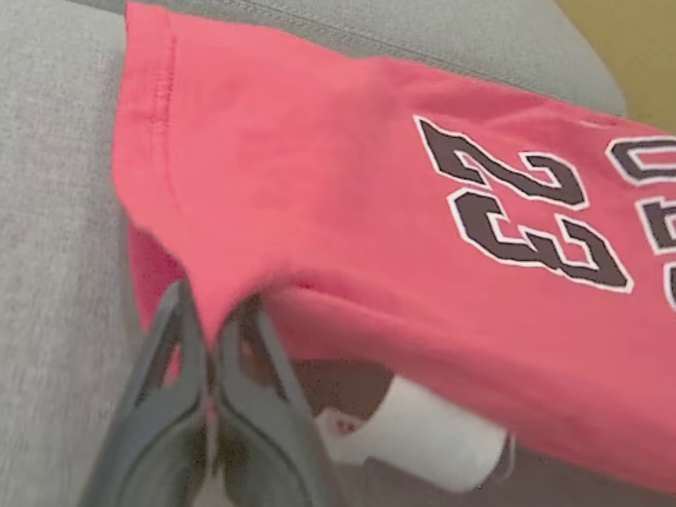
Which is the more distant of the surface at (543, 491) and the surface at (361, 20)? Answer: The surface at (361, 20).
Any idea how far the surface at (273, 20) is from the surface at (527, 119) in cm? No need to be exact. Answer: About 23 centimetres.
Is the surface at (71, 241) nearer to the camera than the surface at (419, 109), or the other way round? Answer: The surface at (71, 241).
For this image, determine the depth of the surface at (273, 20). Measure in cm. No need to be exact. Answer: About 49 centimetres.
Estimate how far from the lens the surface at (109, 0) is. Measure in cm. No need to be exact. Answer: About 45 centimetres.
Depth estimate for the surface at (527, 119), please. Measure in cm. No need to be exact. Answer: About 34 centimetres.
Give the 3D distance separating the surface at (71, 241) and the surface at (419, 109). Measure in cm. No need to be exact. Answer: About 18 centimetres.
